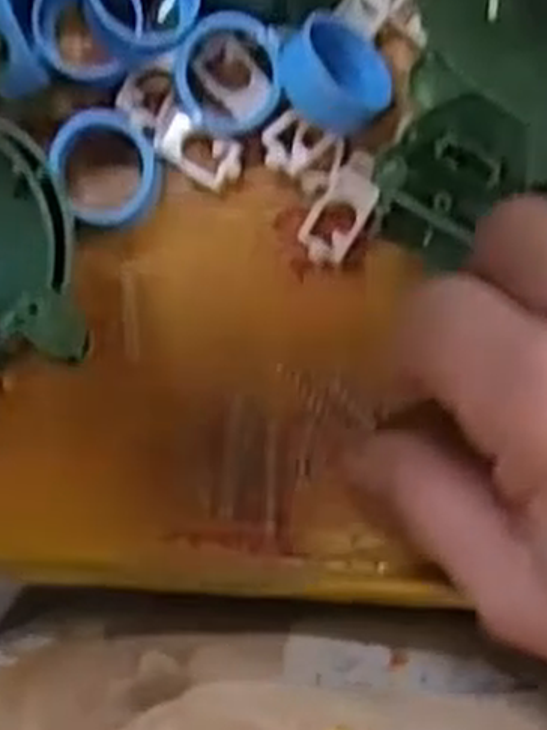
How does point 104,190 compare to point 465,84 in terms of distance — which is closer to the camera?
point 465,84

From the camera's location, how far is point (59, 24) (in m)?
0.317

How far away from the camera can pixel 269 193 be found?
309mm

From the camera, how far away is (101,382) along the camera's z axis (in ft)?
1.004

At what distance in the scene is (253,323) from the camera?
303 millimetres

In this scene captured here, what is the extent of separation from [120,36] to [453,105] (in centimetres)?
8.0

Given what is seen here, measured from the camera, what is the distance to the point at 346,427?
0.299 meters

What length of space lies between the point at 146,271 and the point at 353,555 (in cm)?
8.8

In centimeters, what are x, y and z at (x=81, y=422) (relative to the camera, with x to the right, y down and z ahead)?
(-4.9, 1.5, 30.7)

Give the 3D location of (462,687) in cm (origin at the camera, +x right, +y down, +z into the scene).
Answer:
(4.9, 8.3, 29.9)

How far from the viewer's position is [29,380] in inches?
12.15

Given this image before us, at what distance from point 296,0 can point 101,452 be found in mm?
118

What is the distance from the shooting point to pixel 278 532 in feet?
0.981

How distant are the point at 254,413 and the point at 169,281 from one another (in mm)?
39

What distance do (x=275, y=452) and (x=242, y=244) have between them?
5.3 centimetres

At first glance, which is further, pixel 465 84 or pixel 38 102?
pixel 38 102

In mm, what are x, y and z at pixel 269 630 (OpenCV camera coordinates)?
(-1, 70, 310)

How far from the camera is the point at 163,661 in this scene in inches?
11.87

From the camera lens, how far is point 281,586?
302 millimetres
